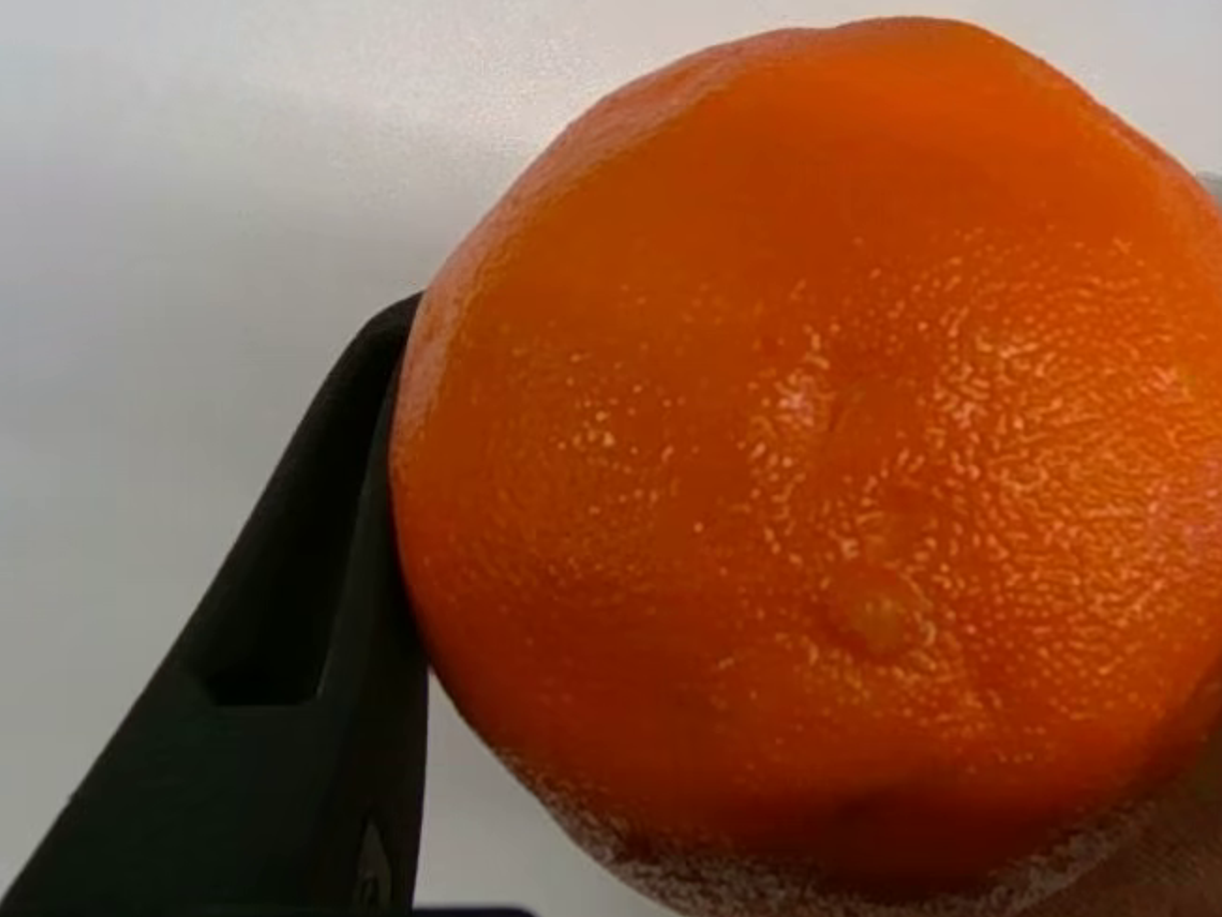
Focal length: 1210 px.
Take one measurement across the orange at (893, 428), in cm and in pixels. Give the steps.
True span ≈ 6.4 cm
Edge pixels: (542, 800), (1158, 149)
Apparent span = √((1158 - 542)² + (800 - 149)²) = 896 px
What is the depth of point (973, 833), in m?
0.077
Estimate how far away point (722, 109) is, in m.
0.084
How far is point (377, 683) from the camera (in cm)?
8.4
